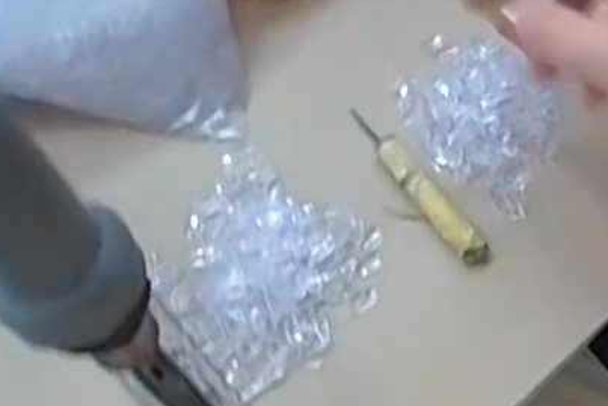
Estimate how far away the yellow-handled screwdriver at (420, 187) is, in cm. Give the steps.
Opposite edges: (350, 108), (485, 264)
True span across the line of sight ~ 8.8 cm
Apparent span = sqrt((485 - 350)**2 + (264 - 108)**2) = 206 px
Focal length ~ 890 px
Depth = focal length * true span / apparent span = 890 * 8.8 / 206 = 38.0 cm
